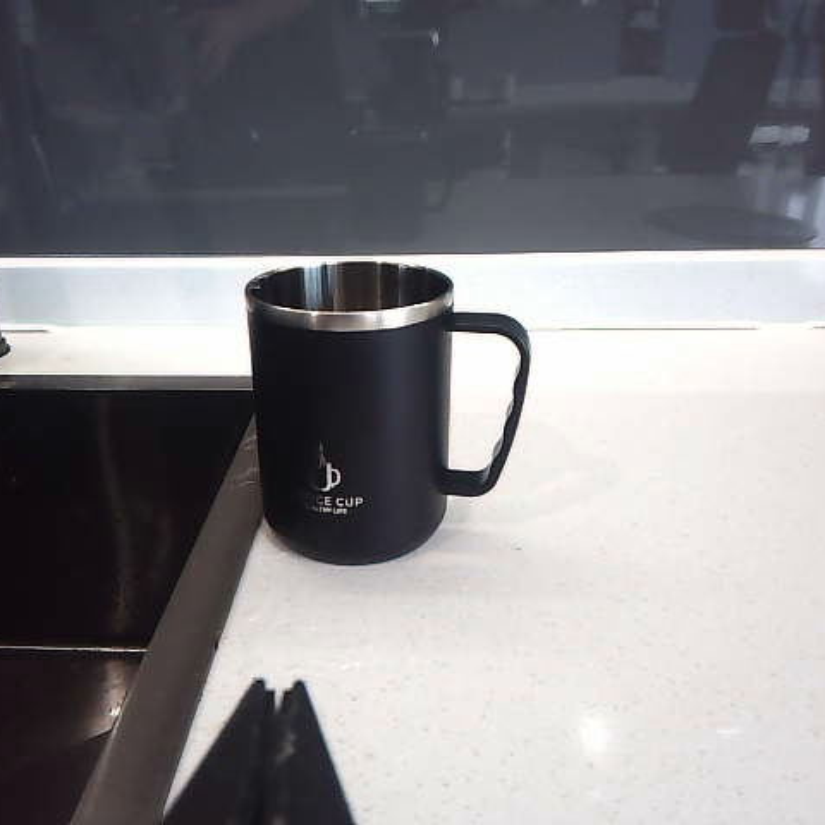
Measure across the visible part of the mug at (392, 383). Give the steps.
Real size ≈ 12.4 cm
Opposite edges: (383, 262), (406, 555)
Apparent size = √((406 - 383)² + (555 - 262)²) = 294 px
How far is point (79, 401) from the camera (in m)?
0.498
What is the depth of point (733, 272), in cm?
58.2
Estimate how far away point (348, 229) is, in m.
0.608
